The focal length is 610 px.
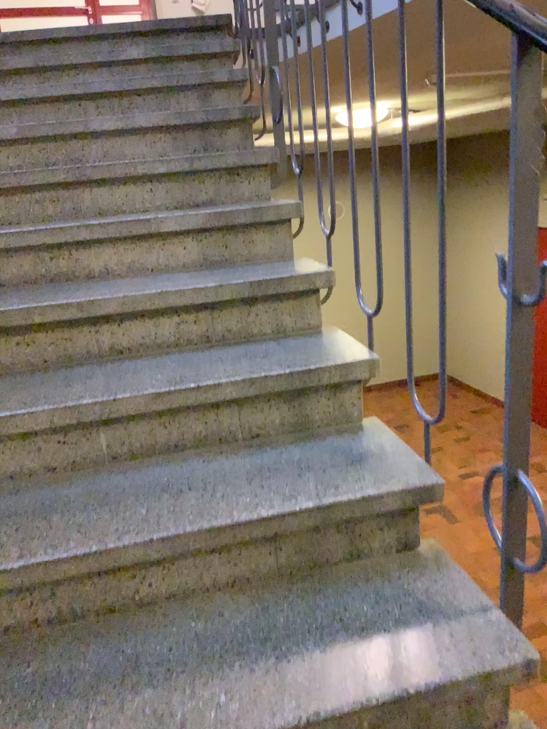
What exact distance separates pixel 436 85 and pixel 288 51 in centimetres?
72

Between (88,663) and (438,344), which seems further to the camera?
(438,344)

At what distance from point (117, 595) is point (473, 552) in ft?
2.25

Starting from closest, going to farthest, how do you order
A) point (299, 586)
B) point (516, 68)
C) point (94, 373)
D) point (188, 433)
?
1. point (516, 68)
2. point (299, 586)
3. point (188, 433)
4. point (94, 373)

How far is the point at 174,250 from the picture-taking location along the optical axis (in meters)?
1.88

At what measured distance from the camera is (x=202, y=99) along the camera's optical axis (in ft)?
7.81

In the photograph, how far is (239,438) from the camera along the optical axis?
1.41 meters

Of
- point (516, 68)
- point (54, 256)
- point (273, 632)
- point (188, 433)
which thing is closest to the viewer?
point (516, 68)

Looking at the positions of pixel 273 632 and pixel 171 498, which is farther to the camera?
pixel 171 498

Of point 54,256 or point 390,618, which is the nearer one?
point 390,618

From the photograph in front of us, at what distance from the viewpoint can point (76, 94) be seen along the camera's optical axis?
8.25ft

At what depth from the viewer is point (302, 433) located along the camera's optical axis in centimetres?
143

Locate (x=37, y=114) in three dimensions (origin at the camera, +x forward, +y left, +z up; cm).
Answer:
(238, 92, 95)

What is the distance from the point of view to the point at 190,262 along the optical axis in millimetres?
1869

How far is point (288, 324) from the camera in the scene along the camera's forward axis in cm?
167

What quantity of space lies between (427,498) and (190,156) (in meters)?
1.50

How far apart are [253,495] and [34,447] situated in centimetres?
51

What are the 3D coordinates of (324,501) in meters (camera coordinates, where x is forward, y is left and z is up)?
(1.14, -0.10, -0.27)

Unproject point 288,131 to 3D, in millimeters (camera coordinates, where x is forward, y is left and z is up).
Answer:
(1950, -50, 723)

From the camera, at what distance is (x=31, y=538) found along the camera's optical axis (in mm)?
1100

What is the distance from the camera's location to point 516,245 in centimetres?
89

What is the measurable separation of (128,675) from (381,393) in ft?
2.79

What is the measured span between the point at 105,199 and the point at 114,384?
935 mm
